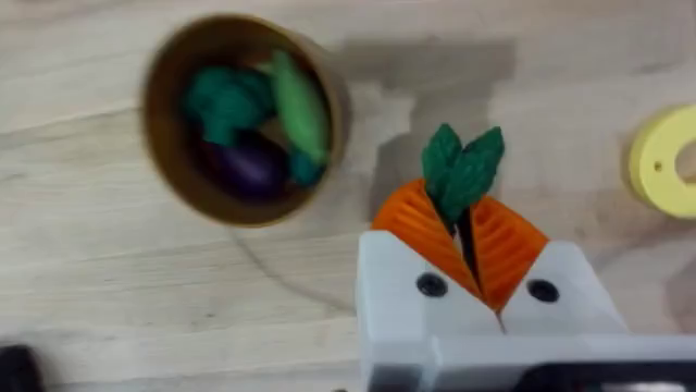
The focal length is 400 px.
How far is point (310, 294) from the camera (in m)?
0.381
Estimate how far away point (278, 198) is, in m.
0.344
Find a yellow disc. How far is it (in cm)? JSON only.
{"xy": [666, 161], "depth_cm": 32.2}
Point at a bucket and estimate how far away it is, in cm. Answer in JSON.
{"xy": [241, 118], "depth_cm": 29.8}
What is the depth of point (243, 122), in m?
0.300
